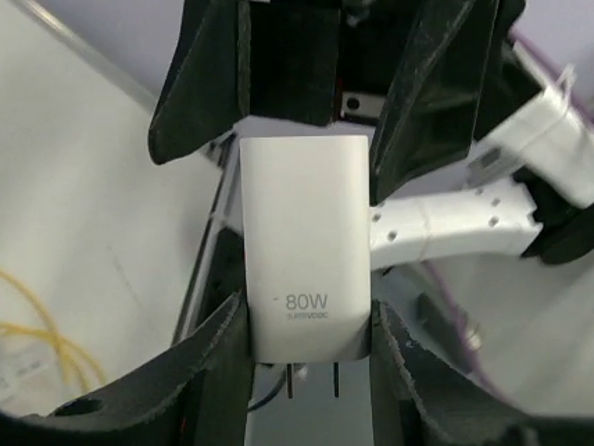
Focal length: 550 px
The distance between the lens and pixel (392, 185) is 17.6 centimetres.
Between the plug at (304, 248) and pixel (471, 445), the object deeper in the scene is the plug at (304, 248).
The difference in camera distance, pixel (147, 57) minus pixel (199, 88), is 49.7 centimetres.
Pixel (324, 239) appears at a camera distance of 13.0 centimetres.
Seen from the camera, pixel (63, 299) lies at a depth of 43.5 centimetres.
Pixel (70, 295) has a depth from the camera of 44.1 centimetres.
